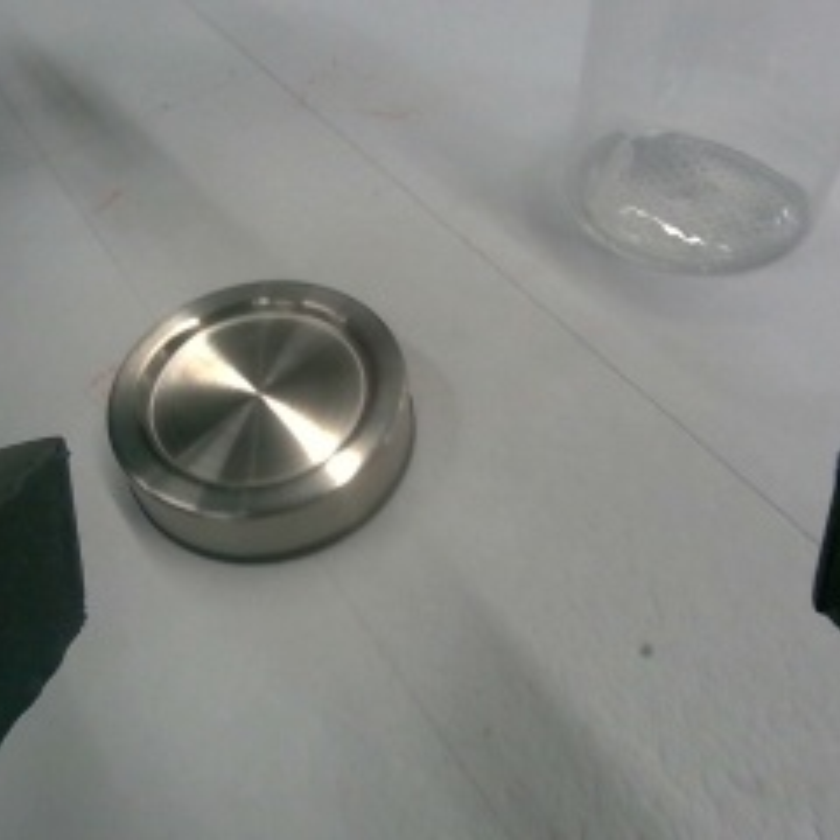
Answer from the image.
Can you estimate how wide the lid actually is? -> Around 2.7 inches
